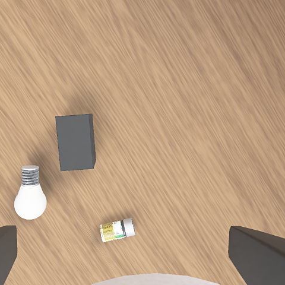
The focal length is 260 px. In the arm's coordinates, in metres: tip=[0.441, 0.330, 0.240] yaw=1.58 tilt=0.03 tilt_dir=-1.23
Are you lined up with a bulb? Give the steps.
Bulb: pixel (30, 195)
Where the gripper would land: (114, 154)
Offset right in the image ≈ -0.120 m
Offset up in the image ≈ -0.054 m
Image right, in the arm's axes = (cos(yaw), sin(yaw)) = (cos(1.58), sin(1.58)) = (-0.009, 1.000)
Image up, in the arm's axes = (-sin(yaw), cos(yaw)) = (-1.000, -0.009)
Move = offset right × image right + offset up × image up = -0.120 × (-0.009, 1.000) + (-0.054) × (-1.000, -0.009) = (0.055, -0.120) m
New position = tip + move = (0.441, 0.330) + (0.055, -0.120) = (0.496, 0.210) m
Distance to move = √(0.055² + (-0.120)²) = 0.132 m
Lined up (within 0.02 m)? 0.132 ≥ 0.02, so no
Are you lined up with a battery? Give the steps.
Battery: pixel (117, 229)
Where the gripper would land: (114, 154)
Offset right in the image ≈ 0.005 m
Offset up in the image ≈ -0.110 m
Image right, in the arm's axes = (cos(yaw), sin(yaw)) = (cos(1.58), sin(1.58)) = (-0.009, 1.000)
Image up, in the arm's axes = (-sin(yaw), cos(yaw)) = (-1.000, -0.009)
Move = offset right × image right + offset up × image up = 0.005 × (-0.009, 1.000) + (-0.110) × (-1.000, -0.009) = (0.110, 0.006) m
New position = tip + move = (0.441, 0.330) + (0.110, 0.006) = (0.551, 0.336) m
Distance to move = √(0.110² + 0.006²) = 0.110 m
Lined up (within 0.02 m)? 0.110 ≥ 0.02, so no
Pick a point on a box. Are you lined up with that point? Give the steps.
Box: pixel (76, 142)
Where the gripper would land: (114, 154)
Offset right in the image ≈ -0.051 m
Offset up in the image ≈ 0.025 m
Image right, in the arm's axes = (cos(yaw), sin(yaw)) = (cos(1.58), sin(1.58)) = (-0.009, 1.000)
Image up, in the arm's axes = (-sin(yaw), cos(yaw)) = (-1.000, -0.009)
Move = offset right × image right + offset up × image up = -0.051 × (-0.009, 1.000) + 0.025 × (-1.000, -0.009) = (-0.025, -0.051) m
New position = tip + move = (0.441, 0.330) + (-0.025, -0.051) = (0.416, 0.279) m
Distance to move = √((-0.025)² + (-0.051)²) = 0.057 m
Lined up (within 0.02 m)? 0.057 ≥ 0.02, so no
